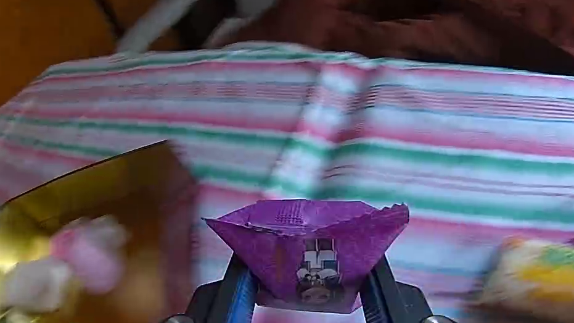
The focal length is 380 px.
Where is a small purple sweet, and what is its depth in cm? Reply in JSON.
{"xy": [310, 254], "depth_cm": 9.9}
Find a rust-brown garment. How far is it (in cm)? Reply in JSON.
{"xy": [512, 14], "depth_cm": 39.5}
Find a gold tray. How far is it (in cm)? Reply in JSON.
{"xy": [142, 187], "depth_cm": 36.0}
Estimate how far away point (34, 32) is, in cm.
87.3
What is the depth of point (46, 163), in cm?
47.6
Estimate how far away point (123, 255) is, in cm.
32.0
